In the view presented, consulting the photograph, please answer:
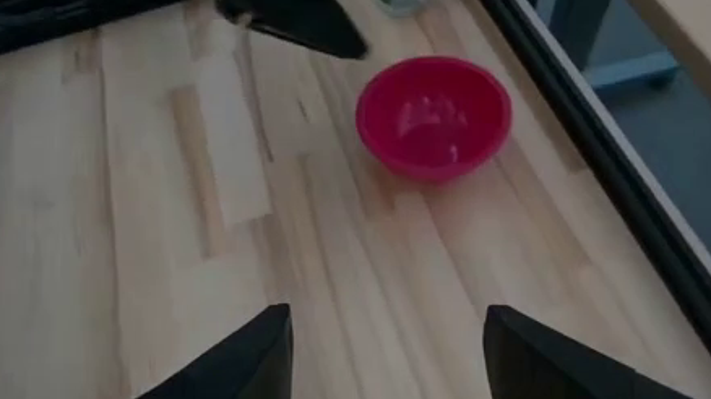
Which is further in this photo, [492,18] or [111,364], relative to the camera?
[492,18]

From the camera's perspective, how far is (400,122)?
446 mm

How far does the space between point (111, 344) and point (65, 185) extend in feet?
0.565

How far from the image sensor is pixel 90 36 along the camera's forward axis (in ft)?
1.919

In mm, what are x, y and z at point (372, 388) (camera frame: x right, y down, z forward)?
(11, 130, 354)

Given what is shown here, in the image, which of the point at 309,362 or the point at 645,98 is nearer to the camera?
the point at 309,362

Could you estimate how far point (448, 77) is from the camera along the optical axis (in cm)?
44.0

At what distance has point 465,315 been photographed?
1.238ft

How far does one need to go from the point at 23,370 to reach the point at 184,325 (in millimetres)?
128

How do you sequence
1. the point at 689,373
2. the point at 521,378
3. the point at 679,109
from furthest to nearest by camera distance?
the point at 679,109 → the point at 689,373 → the point at 521,378

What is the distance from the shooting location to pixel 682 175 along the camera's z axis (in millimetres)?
1442

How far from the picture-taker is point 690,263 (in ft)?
1.211

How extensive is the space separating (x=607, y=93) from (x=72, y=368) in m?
1.606

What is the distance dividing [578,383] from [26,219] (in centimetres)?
50.4

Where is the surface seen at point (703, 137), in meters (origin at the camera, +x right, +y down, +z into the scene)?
(0.961, -0.170, 1.499)

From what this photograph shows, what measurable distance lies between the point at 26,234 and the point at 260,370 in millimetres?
461

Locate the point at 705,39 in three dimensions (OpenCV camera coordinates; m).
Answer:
(0.288, -0.131, 0.453)

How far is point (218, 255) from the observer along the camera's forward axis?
420 mm

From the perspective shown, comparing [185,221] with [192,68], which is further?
[192,68]

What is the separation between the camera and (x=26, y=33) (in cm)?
57.7

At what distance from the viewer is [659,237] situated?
1.266ft

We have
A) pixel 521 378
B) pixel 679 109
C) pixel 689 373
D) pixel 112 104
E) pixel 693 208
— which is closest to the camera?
pixel 521 378

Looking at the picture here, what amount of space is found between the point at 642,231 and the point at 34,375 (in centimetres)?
46.7
